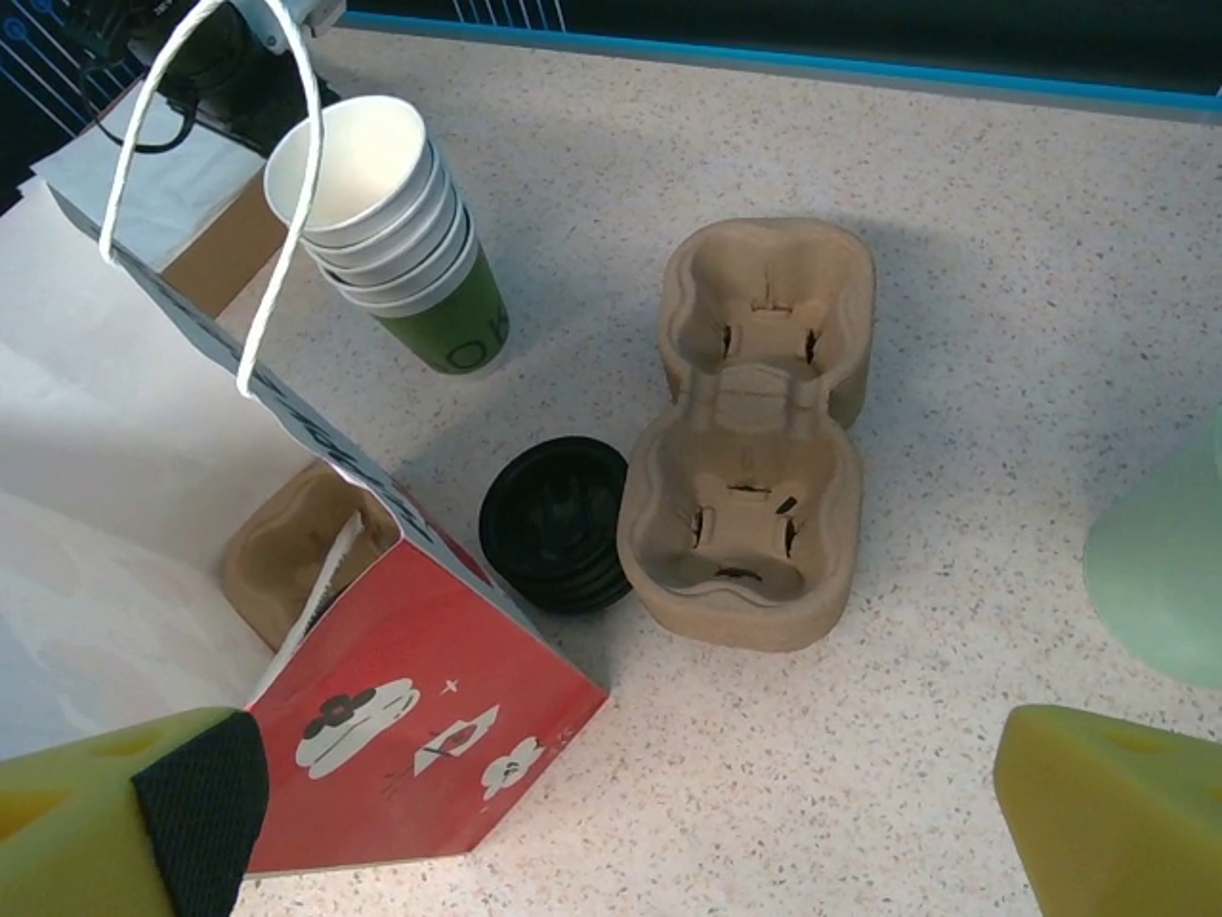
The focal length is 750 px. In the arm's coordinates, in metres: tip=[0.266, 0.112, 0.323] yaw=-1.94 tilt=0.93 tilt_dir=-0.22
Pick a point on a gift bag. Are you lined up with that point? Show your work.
Gift bag: at (413, 719)
Where the gripper would land, going straight down: (746, 809)
Offset right in the picture ≈ -0.096 m
Offset up in the picture ≈ 0.023 m
Picture right, in the arm's axes = (cos(yaw), sin(yaw)) = (cos(-1.94), sin(-1.94)) = (-0.361, -0.933)
Picture up, in the arm's axes = (-sin(yaw), cos(yaw)) = (0.933, -0.361)
Move = offset right × picture right + offset up × picture up = -0.096 × (-0.361, -0.933) + 0.023 × (0.933, -0.361) = (0.056, 0.081) m
Goal = tip + move = (0.266, 0.112) + (0.056, 0.081) = (0.322, 0.193) m
Length of the move = √(0.056² + 0.081²) = 0.098 m
Lined up (within 0.02 m)? 0.098 ≥ 0.02, so no
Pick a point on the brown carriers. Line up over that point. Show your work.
Brown carriers: at (753, 444)
Where the gripper would land, going straight down: (746, 809)
Offset right in the picture ≈ 0.020 m
Offset up in the picture ≈ 0.156 m
Picture right, in the arm's axes = (cos(yaw), sin(yaw)) = (cos(-1.94), sin(-1.94)) = (-0.361, -0.933)
Picture up, in the arm's axes = (-sin(yaw), cos(yaw)) = (0.933, -0.361)
Move = offset right × picture right + offset up × picture up = 0.020 × (-0.361, -0.933) + 0.156 × (0.933, -0.361) = (0.138, -0.075) m
Goal = tip + move = (0.266, 0.112) + (0.138, -0.075) = (0.404, 0.037) m
Length of the move = √(0.138² + (-0.075)²) = 0.157 m
Already lined up (within 0.02 m)? 0.157 ≥ 0.02, so no
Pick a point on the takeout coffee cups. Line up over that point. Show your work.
Takeout coffee cups: at (390, 213)
Where the gripper would land, going straight down: (746, 809)
Offset right in the picture ≈ -0.140 m
Offset up in the picture ≈ 0.260 m
Picture right, in the arm's axes = (cos(yaw), sin(yaw)) = (cos(-1.94), sin(-1.94)) = (-0.361, -0.933)
Picture up, in the arm's axes = (-sin(yaw), cos(yaw)) = (0.933, -0.361)
Move = offset right × picture right + offset up × picture up = -0.140 × (-0.361, -0.933) + 0.260 × (0.933, -0.361) = (0.293, 0.037) m
Goal = tip + move = (0.266, 0.112) + (0.293, 0.037) = (0.559, 0.149) m
Length of the move = √(0.293² + 0.037²) = 0.295 m
Already lined up (within 0.02 m)? 0.295 ≥ 0.02, so no
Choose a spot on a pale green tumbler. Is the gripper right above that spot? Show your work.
Pale green tumbler: at (1169, 570)
Where the gripper would land, going straight down: (746, 809)
Offset right in the picture ≈ 0.183 m
Offset up in the picture ≈ 0.085 m
Picture right, in the arm's axes = (cos(yaw), sin(yaw)) = (cos(-1.94), sin(-1.94)) = (-0.361, -0.933)
Picture up, in the arm's axes = (-sin(yaw), cos(yaw)) = (0.933, -0.361)
Move = offset right × picture right + offset up × picture up = 0.183 × (-0.361, -0.933) + 0.085 × (0.933, -0.361) = (0.013, -0.201) m
Goal = tip + move = (0.266, 0.112) + (0.013, -0.201) = (0.279, -0.089) m
Length of the move = √(0.013² + (-0.201)²) = 0.201 m
Lined up (within 0.02 m)? 0.201 ≥ 0.02, so no
